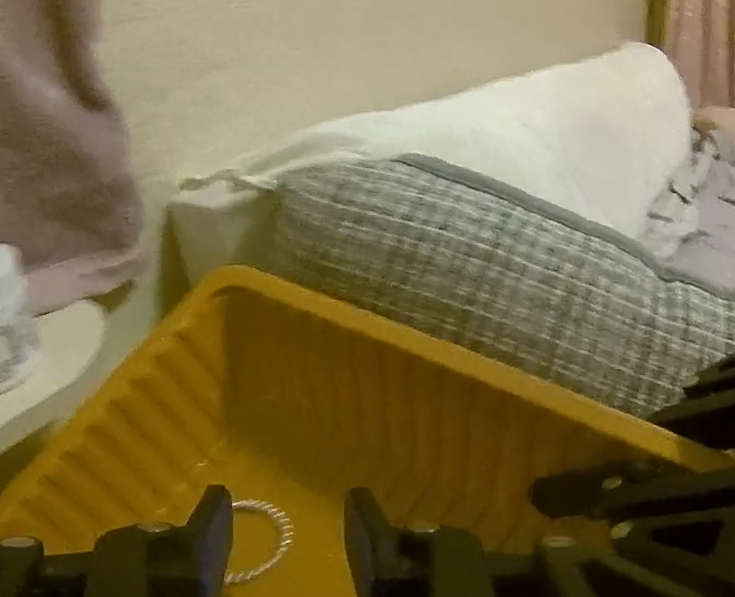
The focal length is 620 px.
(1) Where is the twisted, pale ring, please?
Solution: The ring is lying inside the orange-yellow bin, on its bottom.
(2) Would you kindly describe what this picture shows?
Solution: A black gripper is held over an orange-yellow plastic bin with a pale twisted ring in it, with a grey checked cushion-like item, white fabric and a mauve cloth nearby against a cream wall.
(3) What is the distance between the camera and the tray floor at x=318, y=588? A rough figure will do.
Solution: 25 cm
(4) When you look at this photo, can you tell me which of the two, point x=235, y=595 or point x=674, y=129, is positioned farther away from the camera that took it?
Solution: point x=674, y=129
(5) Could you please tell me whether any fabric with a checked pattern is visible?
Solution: Yes, there is.
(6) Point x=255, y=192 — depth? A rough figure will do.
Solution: 41 cm
